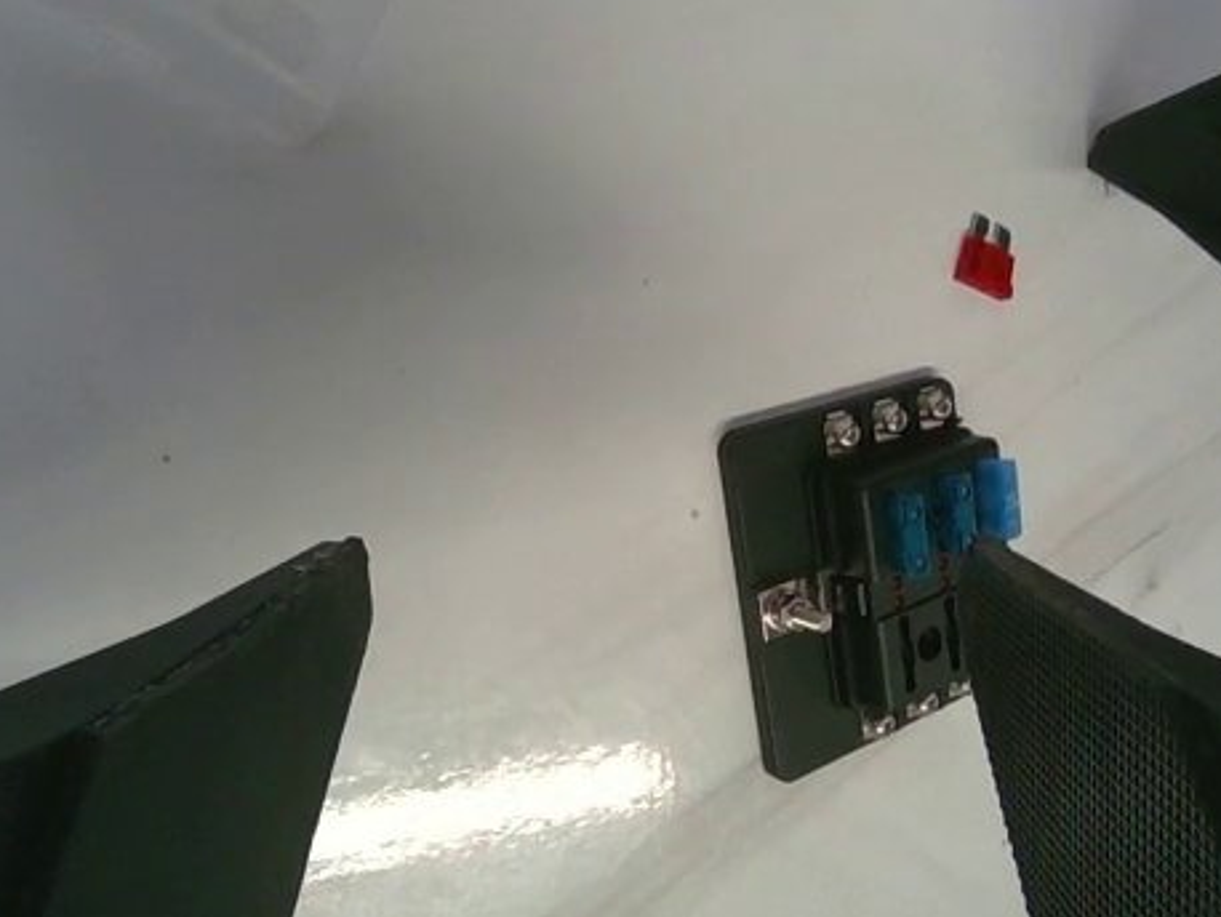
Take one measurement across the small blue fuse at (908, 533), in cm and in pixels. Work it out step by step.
Real size ≈ 1.9 cm
Edge pixels: (905, 491), (912, 576)
Size in pixels = √((912 - 905)² + (576 - 491)²) = 85 px
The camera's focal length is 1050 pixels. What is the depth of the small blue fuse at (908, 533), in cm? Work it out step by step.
Distance = focal length · real size / size in pixels = 1050 · 1.9 / 85 = 23.5 cm
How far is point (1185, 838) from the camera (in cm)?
8.6
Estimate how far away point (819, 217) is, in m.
0.246
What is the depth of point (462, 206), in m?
0.201
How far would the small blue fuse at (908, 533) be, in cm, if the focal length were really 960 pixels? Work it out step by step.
Distance = focal length · real size / size in pixels = 960 · 1.9 / 85 = 21.5 cm
